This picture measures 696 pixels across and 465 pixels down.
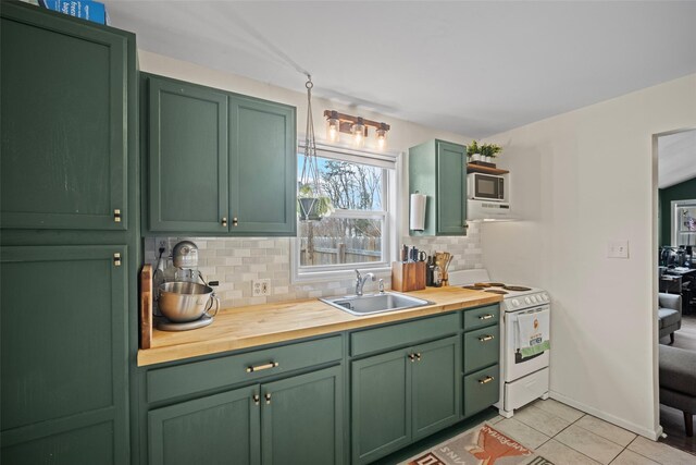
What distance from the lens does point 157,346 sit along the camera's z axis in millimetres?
1387

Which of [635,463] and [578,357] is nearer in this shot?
[635,463]

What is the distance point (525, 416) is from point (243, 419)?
90.4 inches

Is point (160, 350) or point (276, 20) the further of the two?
point (276, 20)

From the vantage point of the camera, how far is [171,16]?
1.61m

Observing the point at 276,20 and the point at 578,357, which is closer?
the point at 276,20

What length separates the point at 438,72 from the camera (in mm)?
2123

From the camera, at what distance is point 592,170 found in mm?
2662

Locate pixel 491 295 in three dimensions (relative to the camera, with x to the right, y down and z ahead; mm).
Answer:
(1124, 496, 2545)

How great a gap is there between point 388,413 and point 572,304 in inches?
75.9

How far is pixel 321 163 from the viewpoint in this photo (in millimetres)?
2660

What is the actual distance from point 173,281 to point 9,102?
1096 millimetres

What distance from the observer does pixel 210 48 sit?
6.17 feet

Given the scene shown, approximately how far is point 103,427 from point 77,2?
174 centimetres

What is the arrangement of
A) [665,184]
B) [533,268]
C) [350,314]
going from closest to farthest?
[350,314] → [533,268] → [665,184]

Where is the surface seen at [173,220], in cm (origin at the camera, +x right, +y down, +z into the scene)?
(-90, -6, 167)

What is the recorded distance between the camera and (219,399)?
58.3 inches

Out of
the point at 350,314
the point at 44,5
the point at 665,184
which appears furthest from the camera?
the point at 665,184

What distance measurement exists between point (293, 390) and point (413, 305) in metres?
1.02

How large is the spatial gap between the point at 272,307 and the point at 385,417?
99 centimetres

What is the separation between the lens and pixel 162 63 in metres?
1.97

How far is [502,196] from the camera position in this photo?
3250 millimetres

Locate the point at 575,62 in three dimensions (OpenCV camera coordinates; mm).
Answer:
(1415, -1054, 2012)
